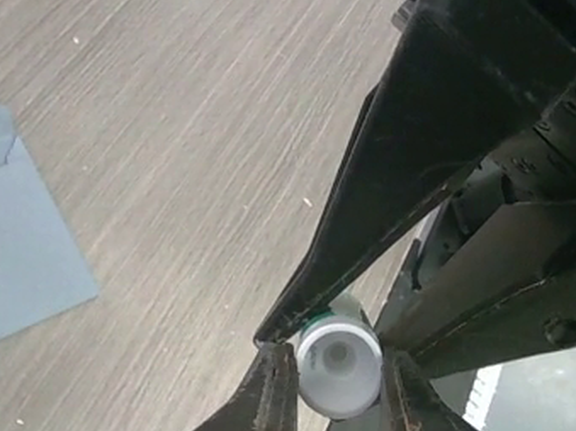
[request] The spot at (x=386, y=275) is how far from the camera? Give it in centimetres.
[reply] 53.3 cm.
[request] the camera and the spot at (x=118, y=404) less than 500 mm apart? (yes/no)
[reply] Yes.
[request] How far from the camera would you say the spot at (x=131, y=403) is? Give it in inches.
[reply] 15.9 in.
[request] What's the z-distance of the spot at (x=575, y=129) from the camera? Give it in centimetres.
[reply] 11.1 cm.
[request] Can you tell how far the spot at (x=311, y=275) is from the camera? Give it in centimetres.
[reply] 14.9 cm.
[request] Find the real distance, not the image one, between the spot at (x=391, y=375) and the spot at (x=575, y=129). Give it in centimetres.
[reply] 5.5 cm.
